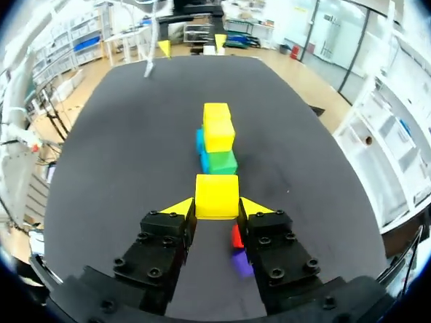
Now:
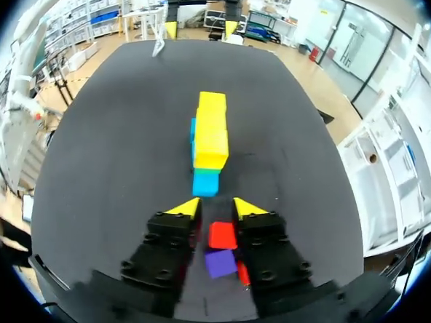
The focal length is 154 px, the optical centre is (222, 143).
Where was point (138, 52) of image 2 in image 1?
[130, 74]
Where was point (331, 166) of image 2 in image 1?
[330, 154]
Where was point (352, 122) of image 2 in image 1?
[342, 110]
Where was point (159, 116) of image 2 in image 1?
[162, 132]
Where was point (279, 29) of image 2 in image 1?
[258, 33]
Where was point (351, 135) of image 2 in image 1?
[343, 123]
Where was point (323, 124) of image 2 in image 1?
[316, 117]
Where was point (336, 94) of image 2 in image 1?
[322, 87]
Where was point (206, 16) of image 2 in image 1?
[185, 31]
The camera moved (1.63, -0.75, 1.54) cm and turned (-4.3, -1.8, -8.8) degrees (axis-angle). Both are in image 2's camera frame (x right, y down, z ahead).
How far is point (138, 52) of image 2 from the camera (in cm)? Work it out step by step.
Same point in image 1: (130, 74)
Lens distortion: too large to triangulate
Estimated depth ≈ 40.3 cm
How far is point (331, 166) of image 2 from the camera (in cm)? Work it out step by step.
Same point in image 1: (330, 154)
Lens distortion: too large to triangulate
Estimated depth ≈ 27.4 cm
